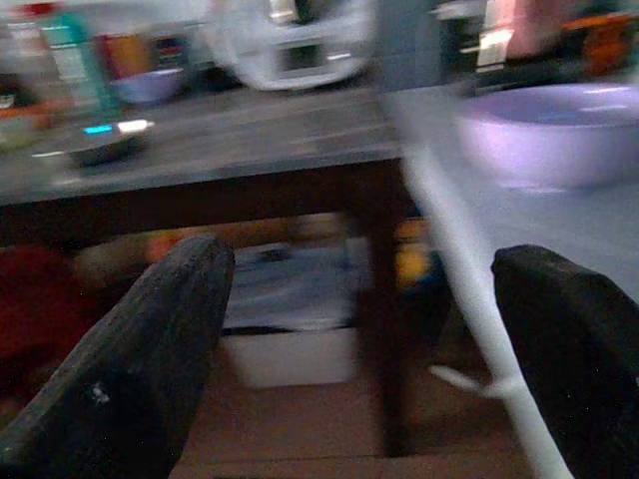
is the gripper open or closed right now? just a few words it's open
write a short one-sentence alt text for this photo a blurry view between two dark gripper fingers of cluttered tables, with a light purple bowl on the right and items stored underneath.
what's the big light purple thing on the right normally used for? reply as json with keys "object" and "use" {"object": "light purple bowl or basin", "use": "holding things like food or water"}
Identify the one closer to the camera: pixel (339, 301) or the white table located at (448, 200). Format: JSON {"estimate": "white table located at (448, 200)"}
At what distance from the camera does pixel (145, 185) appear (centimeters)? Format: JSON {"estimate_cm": 42.0}
